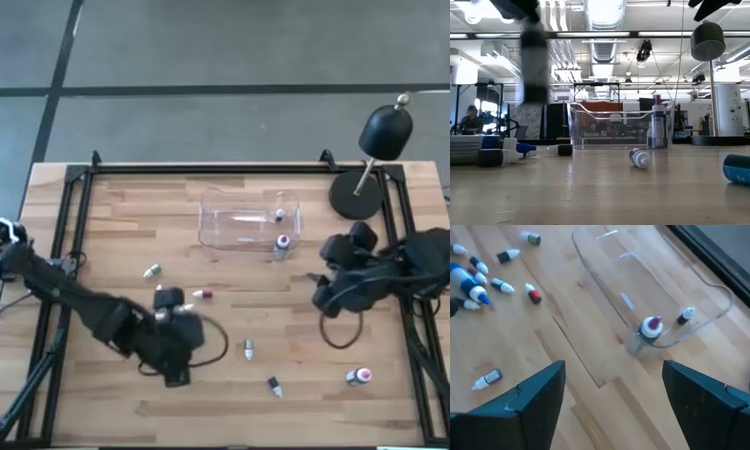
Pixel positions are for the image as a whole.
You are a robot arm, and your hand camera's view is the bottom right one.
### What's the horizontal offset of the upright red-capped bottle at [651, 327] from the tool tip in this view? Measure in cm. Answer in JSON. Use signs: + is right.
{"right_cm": 6.2}

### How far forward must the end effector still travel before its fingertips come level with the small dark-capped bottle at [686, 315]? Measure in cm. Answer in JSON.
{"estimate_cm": 27.2}

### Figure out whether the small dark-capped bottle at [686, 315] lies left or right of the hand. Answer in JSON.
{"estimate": "right"}

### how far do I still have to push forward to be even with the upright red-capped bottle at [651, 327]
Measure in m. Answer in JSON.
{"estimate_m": 0.177}

